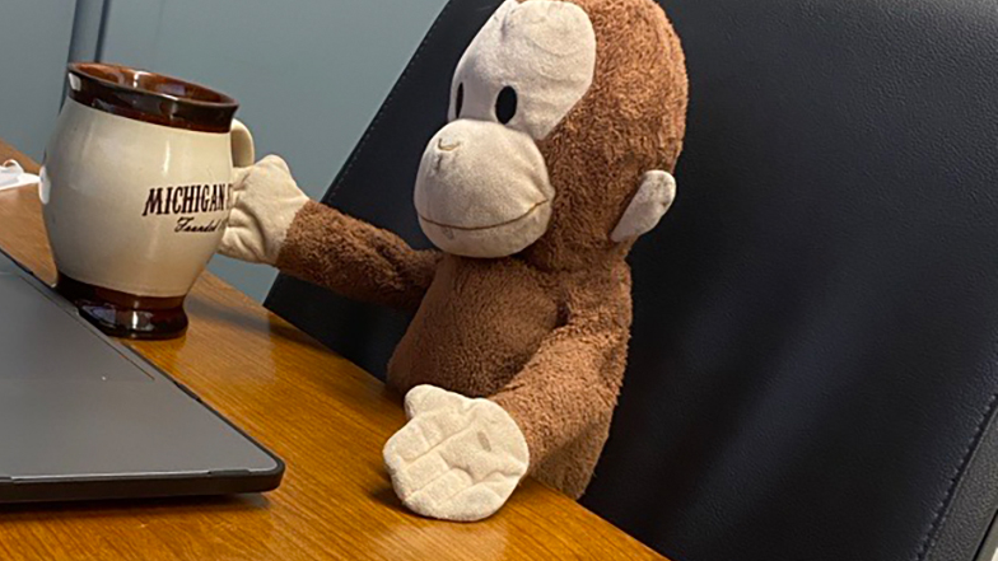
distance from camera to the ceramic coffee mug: 856 mm
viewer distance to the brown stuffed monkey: 857 mm
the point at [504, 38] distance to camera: 853 mm
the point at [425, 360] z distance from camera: 900 mm
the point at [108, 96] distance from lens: 859 mm
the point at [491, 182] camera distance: 841 mm
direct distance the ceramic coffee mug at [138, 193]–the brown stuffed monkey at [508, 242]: 158 mm
